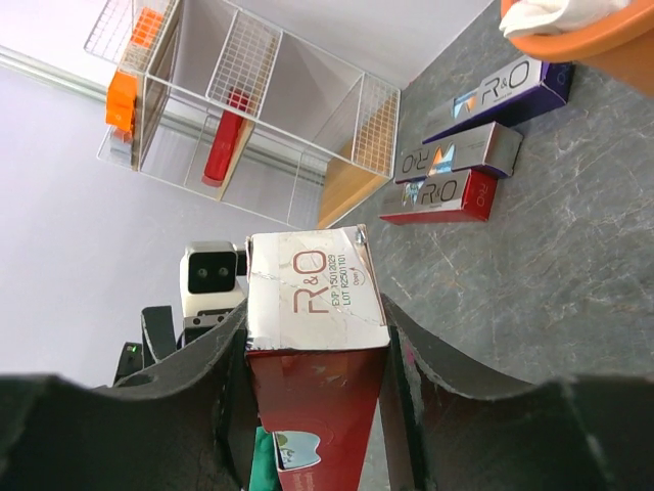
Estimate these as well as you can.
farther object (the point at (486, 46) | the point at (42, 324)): point at (42, 324)
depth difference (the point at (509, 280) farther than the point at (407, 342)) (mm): 295
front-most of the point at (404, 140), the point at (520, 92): point at (520, 92)
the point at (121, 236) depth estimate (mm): 836
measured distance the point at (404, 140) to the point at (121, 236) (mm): 607
